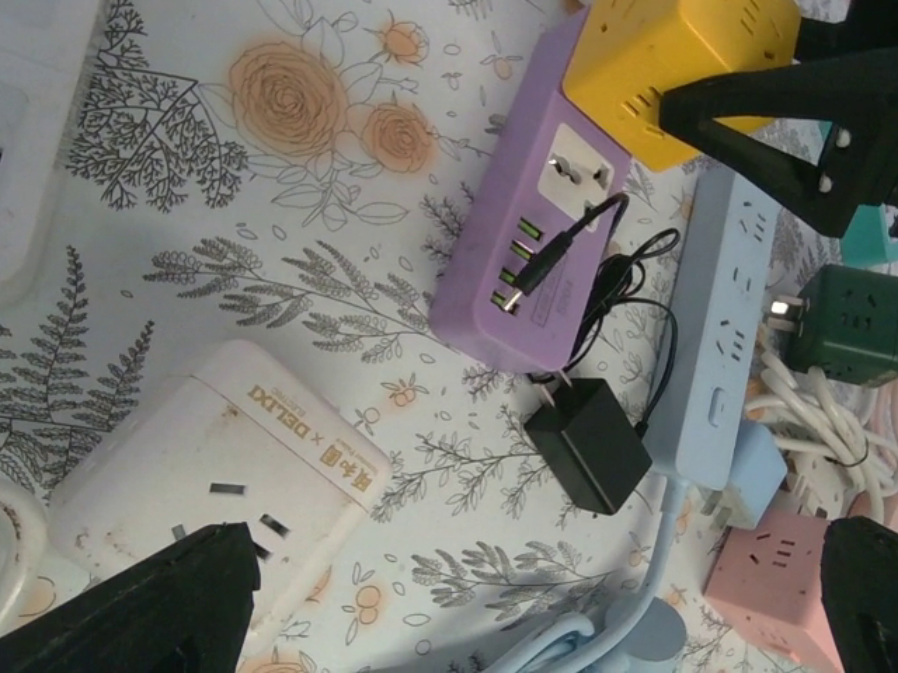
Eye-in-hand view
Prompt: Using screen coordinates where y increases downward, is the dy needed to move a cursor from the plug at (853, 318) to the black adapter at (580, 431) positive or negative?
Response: positive

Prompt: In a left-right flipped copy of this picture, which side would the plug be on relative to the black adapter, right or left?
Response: left

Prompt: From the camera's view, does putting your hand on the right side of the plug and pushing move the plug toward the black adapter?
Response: yes

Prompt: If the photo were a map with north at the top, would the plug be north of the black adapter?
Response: yes

